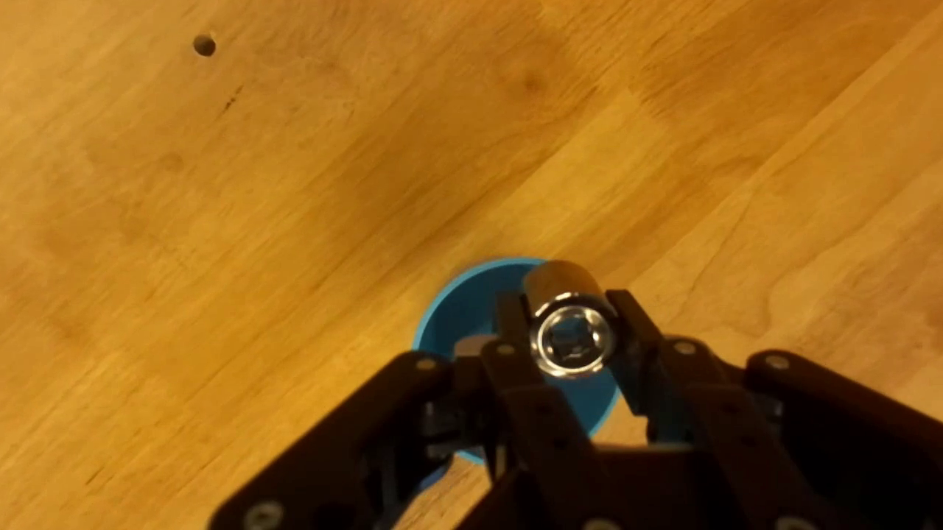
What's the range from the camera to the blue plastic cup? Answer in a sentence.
The distance between the camera and the blue plastic cup comes out to 26 centimeters.

